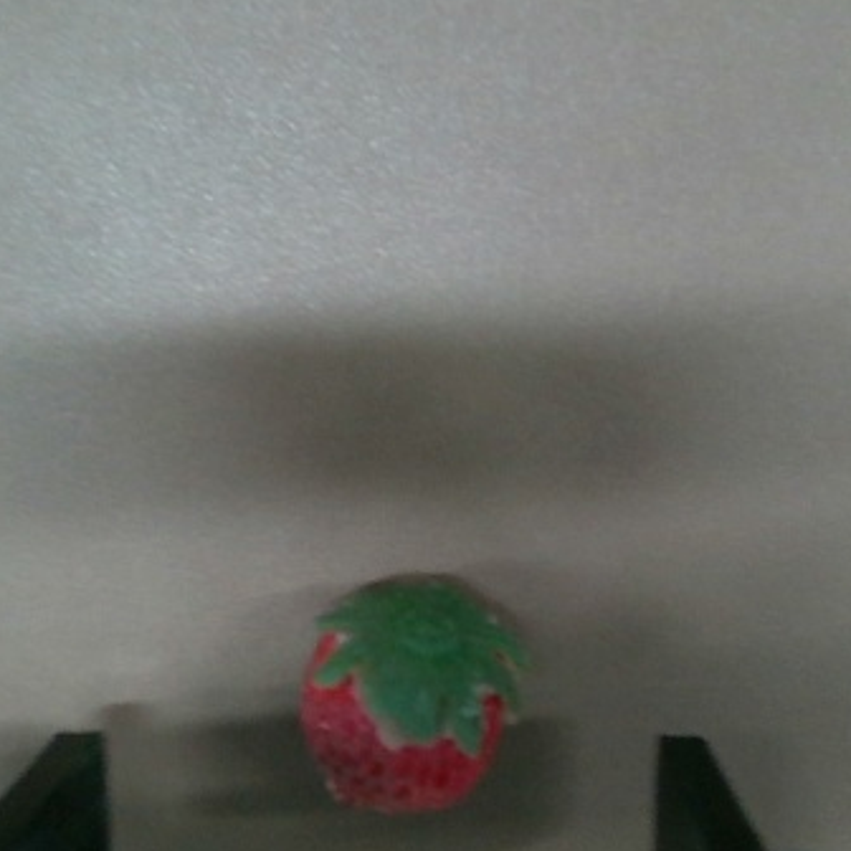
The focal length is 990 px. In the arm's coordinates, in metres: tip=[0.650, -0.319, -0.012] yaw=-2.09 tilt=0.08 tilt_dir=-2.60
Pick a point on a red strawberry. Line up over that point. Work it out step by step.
Red strawberry: at (411, 695)
Going straight down, the gripper lands at: (381, 761)
Offset right in the image ≈ 0.005 m
Offset up in the image ≈ 0.021 m
Image right, in the arm's axes = (cos(yaw), sin(yaw)) = (cos(-2.09), sin(-2.09)) = (-0.496, -0.868)
Image up, in the arm's axes = (-sin(yaw), cos(yaw)) = (0.868, -0.496)
Move = offset right × image right + offset up × image up = 0.005 × (-0.496, -0.868) + 0.021 × (0.868, -0.496) = (0.016, -0.015) m
Target = tip + move = (0.650, -0.319) + (0.016, -0.015) = (0.666, -0.334) m
Length of the move = √(0.016² + (-0.015)²) = 0.022 m
Lined up before moving (within 0.02 m)? 0.022 ≥ 0.02, so no
